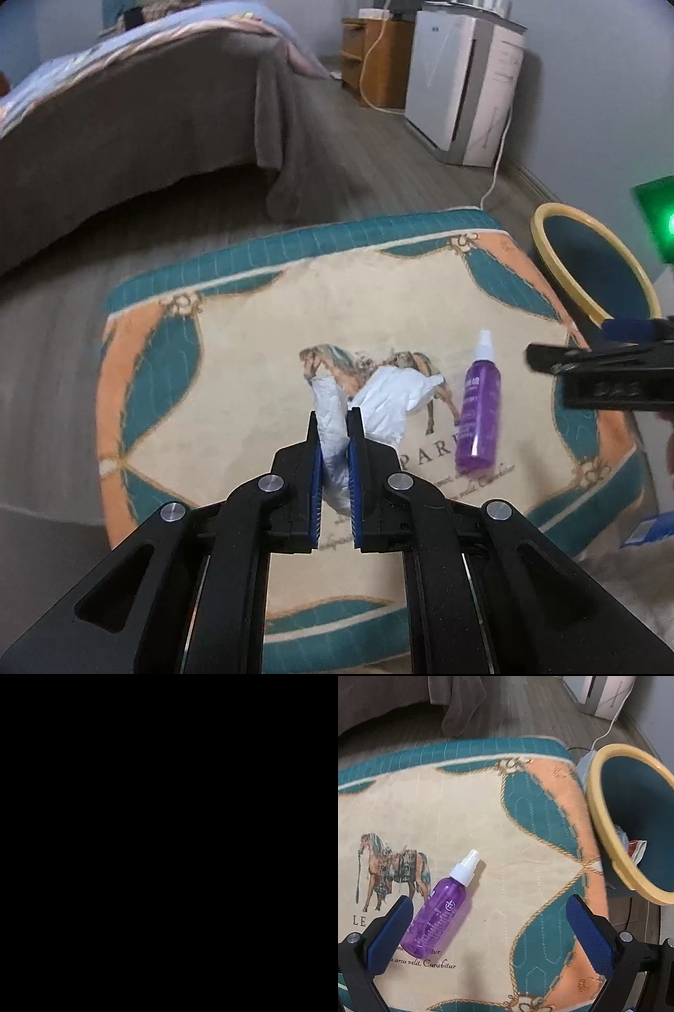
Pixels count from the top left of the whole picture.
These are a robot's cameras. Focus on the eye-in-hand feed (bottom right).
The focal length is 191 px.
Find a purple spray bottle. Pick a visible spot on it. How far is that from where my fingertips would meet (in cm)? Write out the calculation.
Where the fingertips would meet: at (490, 898), depth ≈ 12.9 cm
Purple spray bottle: at (442, 915), depth ≈ 16.7 cm
Ahead = object depth - fingertip depth = 16.7 - 12.9 = 3.8 cm
Right of the fingertips ≈ -4.5 cm
Down from the fingertips ≈ 2.9 cm
Total distance = sqrt(ahead^2 + right^2 + down^2) = sqrt(3.8^2 + (-4.5)^2 + 2.9^2) = 6.6 cm
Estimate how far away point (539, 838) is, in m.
0.208
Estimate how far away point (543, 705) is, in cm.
69.0
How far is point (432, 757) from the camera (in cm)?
25.5
